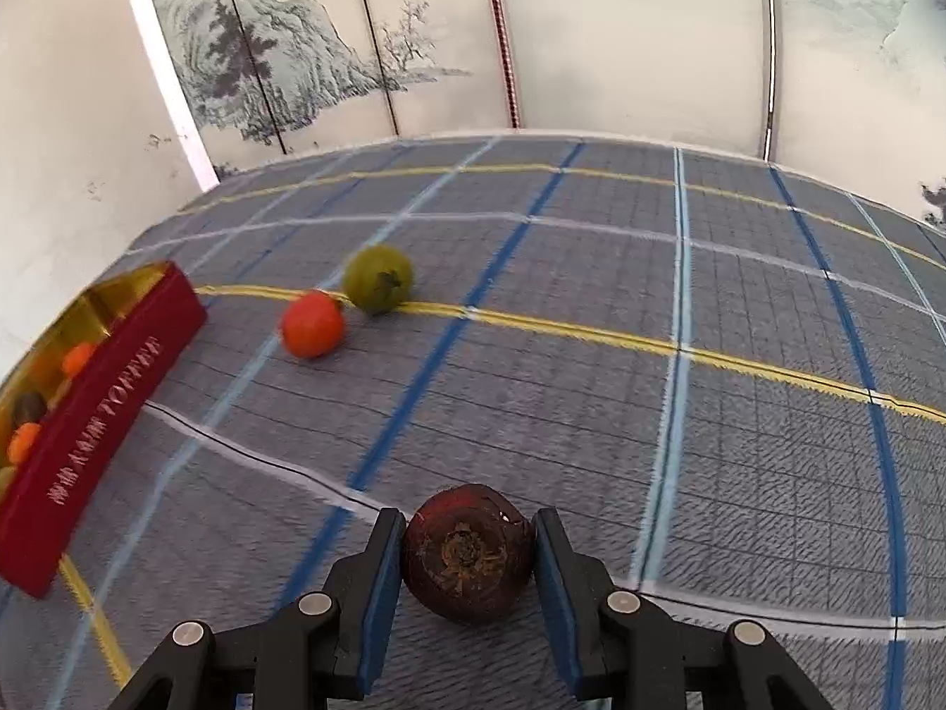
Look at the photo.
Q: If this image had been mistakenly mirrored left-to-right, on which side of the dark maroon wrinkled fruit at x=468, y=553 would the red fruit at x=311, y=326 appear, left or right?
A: right
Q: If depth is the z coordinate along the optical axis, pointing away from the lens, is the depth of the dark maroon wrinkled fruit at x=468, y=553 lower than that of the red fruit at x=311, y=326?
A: yes
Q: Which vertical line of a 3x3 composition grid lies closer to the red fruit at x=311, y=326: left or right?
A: left
